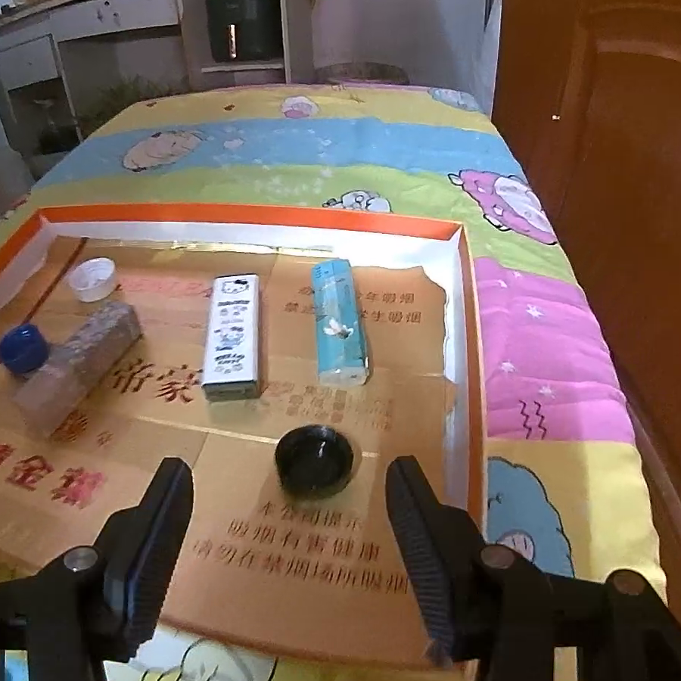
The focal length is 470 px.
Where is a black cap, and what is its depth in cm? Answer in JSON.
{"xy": [315, 461], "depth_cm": 17.6}
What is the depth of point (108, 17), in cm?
113.4
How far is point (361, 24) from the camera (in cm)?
145.9
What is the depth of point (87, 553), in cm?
7.4
